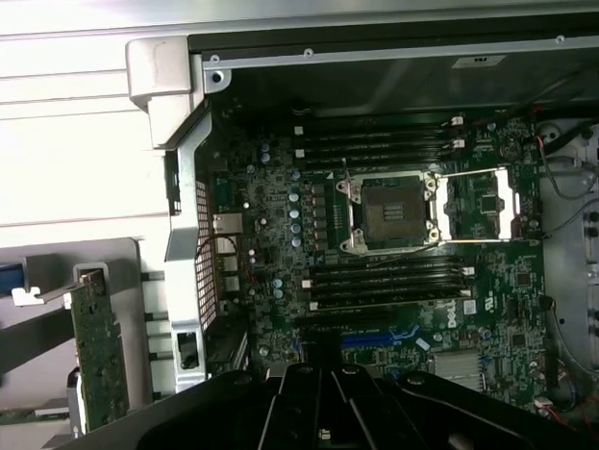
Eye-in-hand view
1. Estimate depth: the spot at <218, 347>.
0.263 m
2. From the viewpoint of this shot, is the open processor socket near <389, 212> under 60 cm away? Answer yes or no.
yes
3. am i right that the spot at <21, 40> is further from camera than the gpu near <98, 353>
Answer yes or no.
yes
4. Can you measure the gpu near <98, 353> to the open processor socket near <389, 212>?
0.279 m
